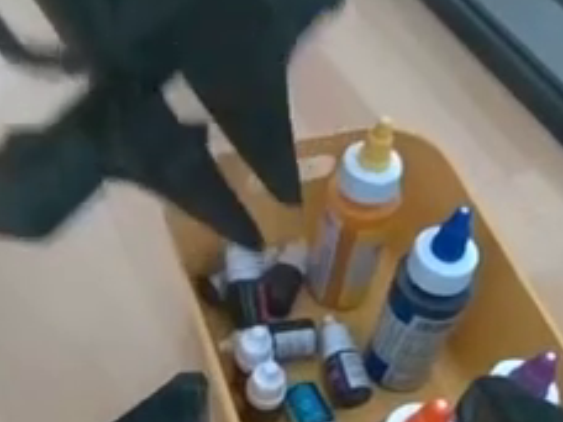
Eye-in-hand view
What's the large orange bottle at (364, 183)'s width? 3.1 centimetres.
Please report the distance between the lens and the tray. 36.6 centimetres.
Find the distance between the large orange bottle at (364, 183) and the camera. 36.0 centimetres.
